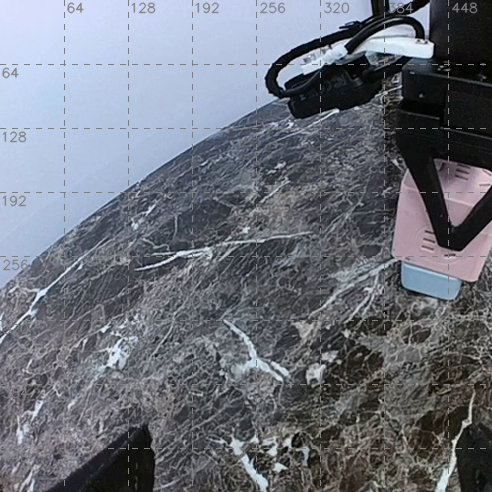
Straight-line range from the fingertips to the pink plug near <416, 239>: six inches.
